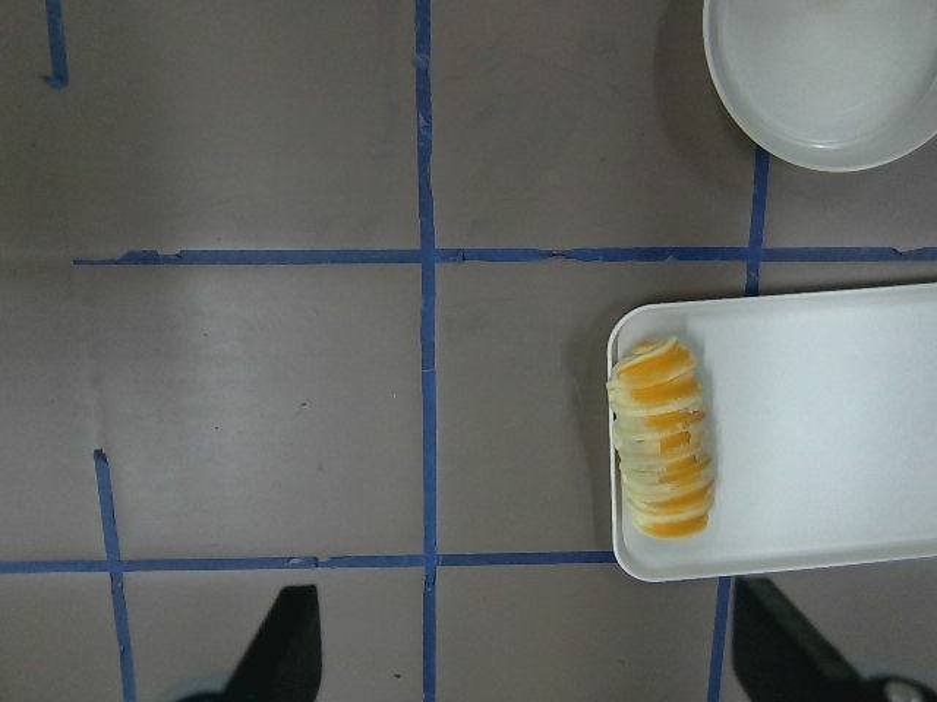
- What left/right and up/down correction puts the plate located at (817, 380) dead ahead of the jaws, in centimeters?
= right 24.4, up 0.1
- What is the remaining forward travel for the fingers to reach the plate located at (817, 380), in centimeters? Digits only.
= 35.3
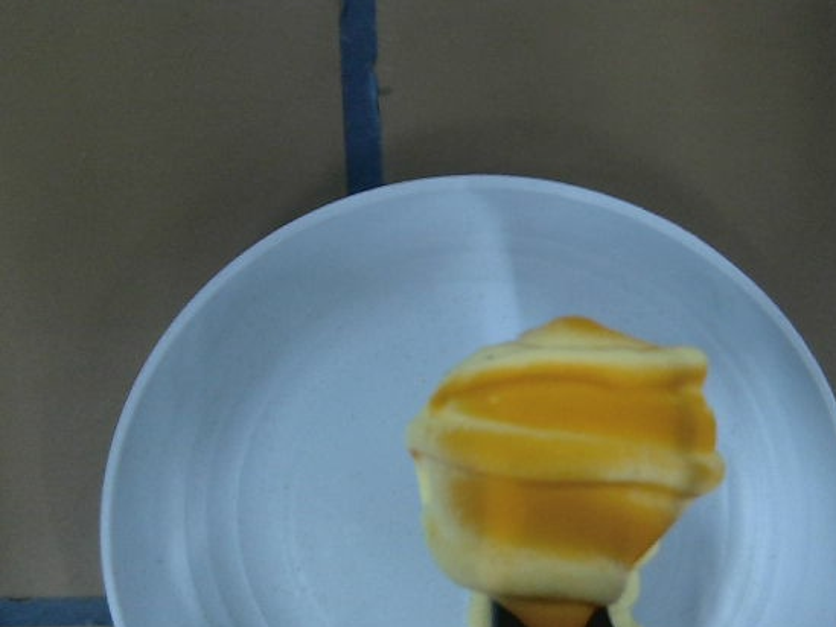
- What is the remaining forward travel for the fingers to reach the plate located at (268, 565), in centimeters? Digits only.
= 4.6
